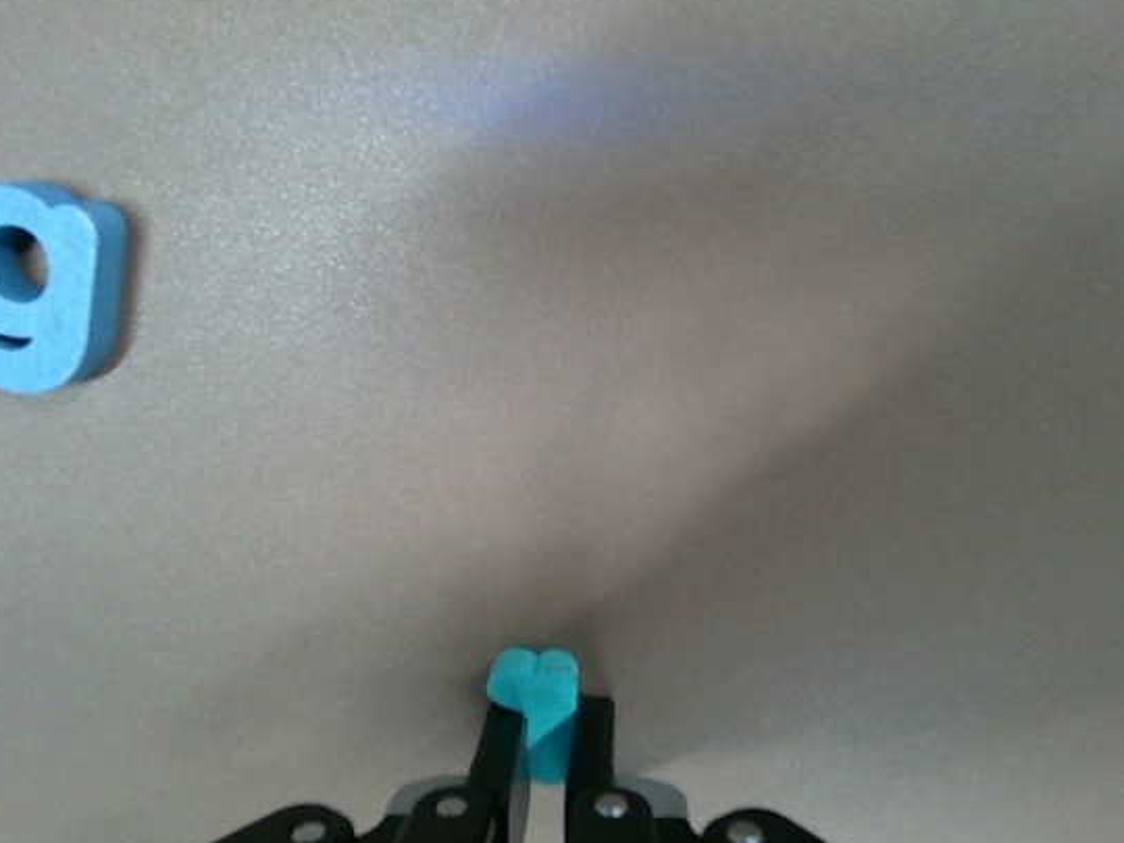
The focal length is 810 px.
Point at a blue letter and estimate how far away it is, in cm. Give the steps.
Location: (28, 338)
Endpoints: (30, 392), (34, 184)
Size in the image = √((34 - 30)² + (392 - 184)²) = 208 px
Actual size ≈ 3.3 cm
Distance from the camera = focal length · actual size / size in the image = 810 · 3.3 / 208 = 12.9 cm
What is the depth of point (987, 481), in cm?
14.2
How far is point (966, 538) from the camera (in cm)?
14.5
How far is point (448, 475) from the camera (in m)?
0.143
